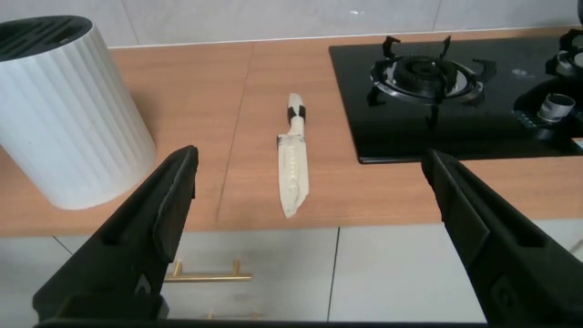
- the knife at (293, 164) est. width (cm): 4.0
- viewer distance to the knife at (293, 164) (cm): 40.9
